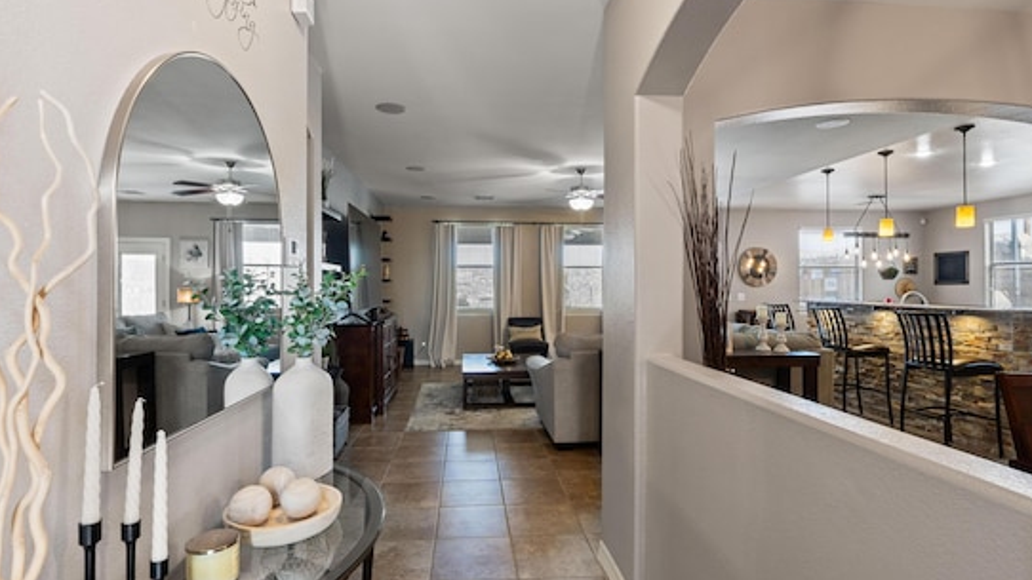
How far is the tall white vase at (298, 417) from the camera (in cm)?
148.9
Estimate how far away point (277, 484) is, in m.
1.322
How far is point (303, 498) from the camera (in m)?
1.236
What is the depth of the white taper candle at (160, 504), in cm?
85.8
